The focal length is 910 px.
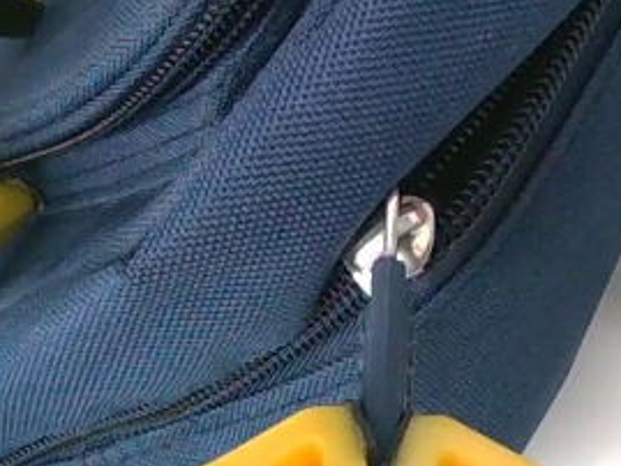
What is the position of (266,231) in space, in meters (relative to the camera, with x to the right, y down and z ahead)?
(-0.006, 0.000, 0.123)

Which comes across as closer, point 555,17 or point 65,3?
point 555,17

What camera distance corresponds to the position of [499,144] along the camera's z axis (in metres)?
0.126

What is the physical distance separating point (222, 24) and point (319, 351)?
0.054 meters

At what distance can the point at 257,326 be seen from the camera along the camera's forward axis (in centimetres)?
13.1

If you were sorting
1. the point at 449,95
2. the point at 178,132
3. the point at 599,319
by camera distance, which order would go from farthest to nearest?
1. the point at 599,319
2. the point at 178,132
3. the point at 449,95

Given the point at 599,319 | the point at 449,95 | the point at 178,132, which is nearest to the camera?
the point at 449,95

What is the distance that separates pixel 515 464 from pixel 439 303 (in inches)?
2.05

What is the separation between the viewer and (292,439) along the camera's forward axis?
8.7 cm

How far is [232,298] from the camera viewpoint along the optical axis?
0.423 ft

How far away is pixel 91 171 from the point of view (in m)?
0.170

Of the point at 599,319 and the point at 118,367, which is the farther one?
the point at 599,319

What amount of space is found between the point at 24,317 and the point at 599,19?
0.104 metres

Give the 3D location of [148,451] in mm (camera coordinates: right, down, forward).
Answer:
(-26, 35, 154)

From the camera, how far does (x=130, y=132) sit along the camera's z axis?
0.531ft

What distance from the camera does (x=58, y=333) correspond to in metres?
0.144

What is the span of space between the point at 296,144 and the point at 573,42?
0.042 meters

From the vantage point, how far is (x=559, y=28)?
0.405 ft

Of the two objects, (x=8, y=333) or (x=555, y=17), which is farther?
(x=8, y=333)

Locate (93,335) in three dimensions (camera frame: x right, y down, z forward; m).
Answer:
(-0.032, 0.015, 0.140)

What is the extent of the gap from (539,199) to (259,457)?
70mm

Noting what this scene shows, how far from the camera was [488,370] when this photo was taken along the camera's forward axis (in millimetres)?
149

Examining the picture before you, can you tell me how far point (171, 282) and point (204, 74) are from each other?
39mm
